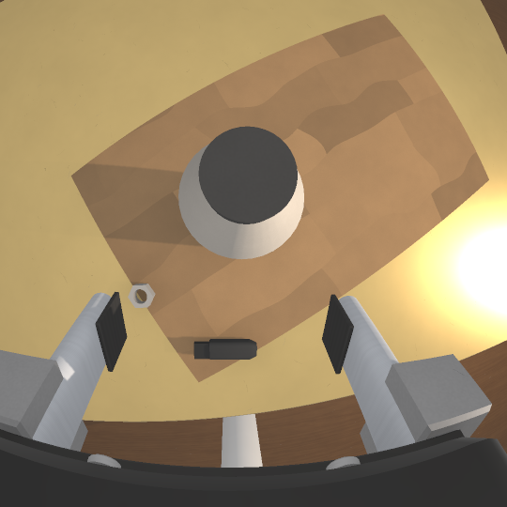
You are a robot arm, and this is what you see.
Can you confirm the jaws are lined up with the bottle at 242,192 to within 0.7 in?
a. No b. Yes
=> a. No
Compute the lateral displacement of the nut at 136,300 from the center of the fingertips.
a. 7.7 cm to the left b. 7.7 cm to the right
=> a. 7.7 cm to the left
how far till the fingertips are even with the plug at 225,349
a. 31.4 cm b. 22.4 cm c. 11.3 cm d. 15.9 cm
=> c. 11.3 cm
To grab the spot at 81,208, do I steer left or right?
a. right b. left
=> b. left
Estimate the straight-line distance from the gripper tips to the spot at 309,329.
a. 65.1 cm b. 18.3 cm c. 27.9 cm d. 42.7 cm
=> b. 18.3 cm
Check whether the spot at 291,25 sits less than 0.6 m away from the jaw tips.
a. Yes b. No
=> a. Yes
